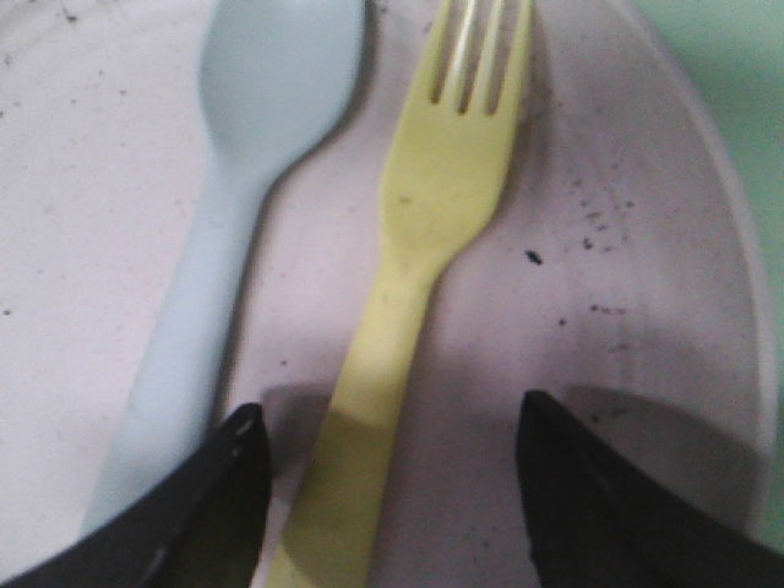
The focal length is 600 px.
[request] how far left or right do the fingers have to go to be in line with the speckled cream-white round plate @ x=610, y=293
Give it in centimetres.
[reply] For the speckled cream-white round plate @ x=610, y=293: 4.2 cm right.
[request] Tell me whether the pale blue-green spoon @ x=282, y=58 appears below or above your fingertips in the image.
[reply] The pale blue-green spoon @ x=282, y=58 appears above the fingertips in the image.
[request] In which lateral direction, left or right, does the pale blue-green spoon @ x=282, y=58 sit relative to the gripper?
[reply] The pale blue-green spoon @ x=282, y=58? left.
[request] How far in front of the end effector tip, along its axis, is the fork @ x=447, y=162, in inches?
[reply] That'd be 0.8 in.
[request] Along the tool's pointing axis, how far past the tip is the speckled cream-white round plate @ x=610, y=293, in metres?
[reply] 0.017 m forward.
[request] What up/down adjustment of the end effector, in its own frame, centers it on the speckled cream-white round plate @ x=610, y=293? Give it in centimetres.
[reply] The up/down move of the end effector in its own frame that lines it up with the speckled cream-white round plate @ x=610, y=293 is 2.5 cm up.
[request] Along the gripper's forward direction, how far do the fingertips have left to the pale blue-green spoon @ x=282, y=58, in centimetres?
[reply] Around 3.6 cm to go.
